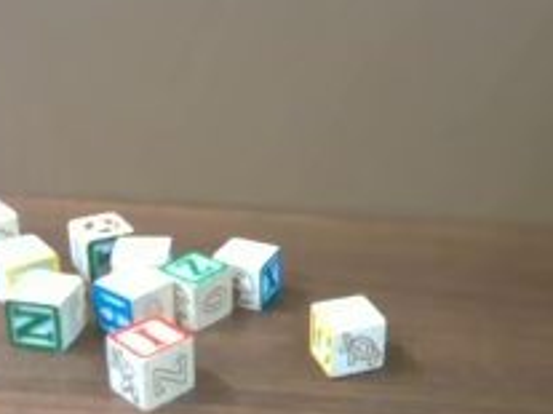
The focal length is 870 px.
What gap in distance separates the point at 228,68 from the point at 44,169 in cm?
15.6

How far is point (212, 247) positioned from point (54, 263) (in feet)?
0.37

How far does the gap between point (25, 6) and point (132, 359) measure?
30.2 cm

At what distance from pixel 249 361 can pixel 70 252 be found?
0.563 feet

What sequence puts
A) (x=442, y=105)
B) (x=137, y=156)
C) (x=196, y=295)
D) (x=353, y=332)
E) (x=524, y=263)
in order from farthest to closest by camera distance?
1. (x=137, y=156)
2. (x=442, y=105)
3. (x=524, y=263)
4. (x=196, y=295)
5. (x=353, y=332)

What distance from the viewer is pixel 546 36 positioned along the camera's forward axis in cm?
57.9

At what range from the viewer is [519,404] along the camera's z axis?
42.0 cm

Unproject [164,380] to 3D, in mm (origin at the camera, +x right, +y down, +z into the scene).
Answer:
(-51, 82, 422)

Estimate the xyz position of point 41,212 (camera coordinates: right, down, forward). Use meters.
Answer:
(-0.159, 0.004, 0.637)

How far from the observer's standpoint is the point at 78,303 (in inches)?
18.73

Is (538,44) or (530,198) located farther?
(530,198)

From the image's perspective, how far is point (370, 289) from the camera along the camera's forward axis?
20.87 inches

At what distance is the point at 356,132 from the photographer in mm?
623

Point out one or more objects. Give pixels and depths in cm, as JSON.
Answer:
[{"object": "blue-sided cube", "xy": [129, 308], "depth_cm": 46.0}]

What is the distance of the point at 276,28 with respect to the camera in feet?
1.97

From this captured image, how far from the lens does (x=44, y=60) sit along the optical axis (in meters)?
0.63

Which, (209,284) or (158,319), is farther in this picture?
(209,284)

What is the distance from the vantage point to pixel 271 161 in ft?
2.10
